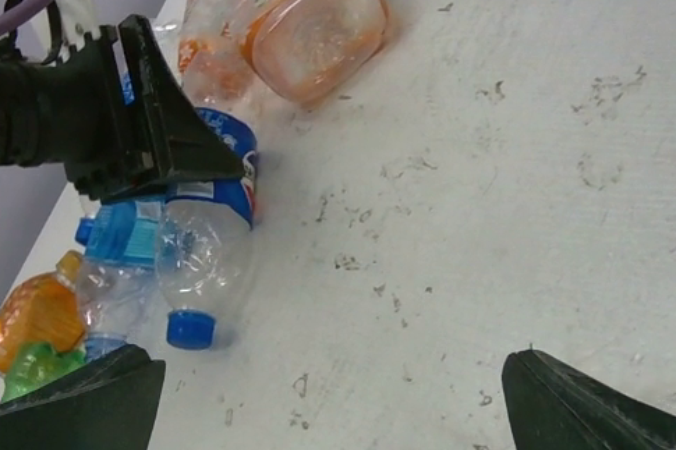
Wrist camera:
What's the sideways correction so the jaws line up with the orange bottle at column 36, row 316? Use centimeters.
25.2 left
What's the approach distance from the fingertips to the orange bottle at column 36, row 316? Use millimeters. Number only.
221
